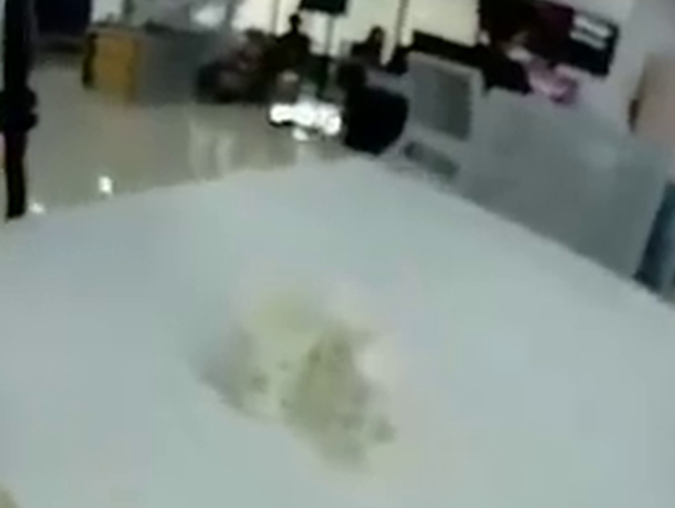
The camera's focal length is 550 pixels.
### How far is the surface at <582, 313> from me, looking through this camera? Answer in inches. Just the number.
31.3

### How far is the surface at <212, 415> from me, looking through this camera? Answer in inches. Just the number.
16.6

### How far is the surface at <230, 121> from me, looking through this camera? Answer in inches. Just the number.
201.3

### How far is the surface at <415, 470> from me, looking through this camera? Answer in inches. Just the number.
16.4

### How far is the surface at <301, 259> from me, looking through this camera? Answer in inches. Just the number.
28.7

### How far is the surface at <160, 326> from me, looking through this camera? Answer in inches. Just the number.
20.3

